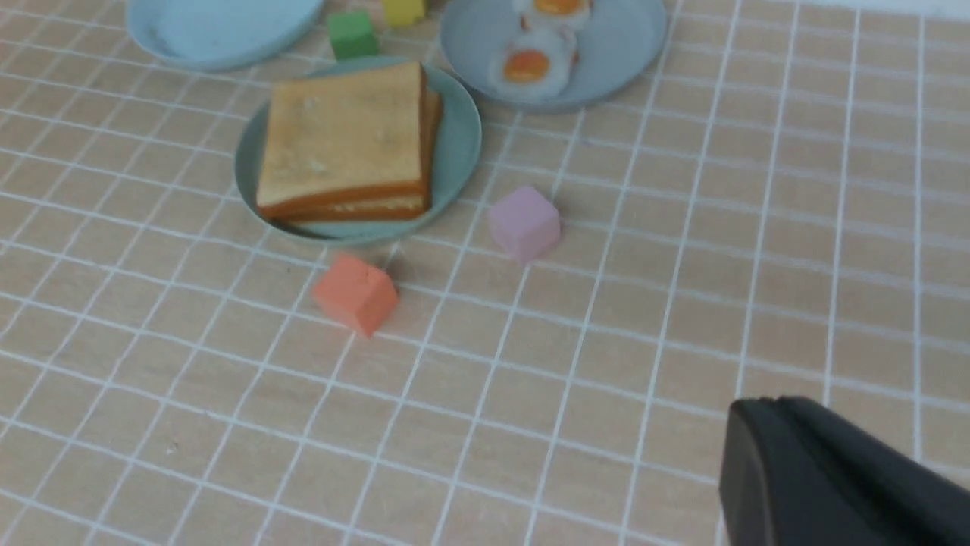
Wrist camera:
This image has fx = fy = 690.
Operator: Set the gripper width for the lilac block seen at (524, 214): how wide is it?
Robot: 4.4 centimeters
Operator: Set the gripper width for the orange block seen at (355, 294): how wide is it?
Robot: 4.8 centimeters
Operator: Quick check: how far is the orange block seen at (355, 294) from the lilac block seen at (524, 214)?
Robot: 12.0 centimeters
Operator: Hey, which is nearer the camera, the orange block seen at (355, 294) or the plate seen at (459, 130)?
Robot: the orange block
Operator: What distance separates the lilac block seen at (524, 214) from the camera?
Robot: 44.9 centimeters
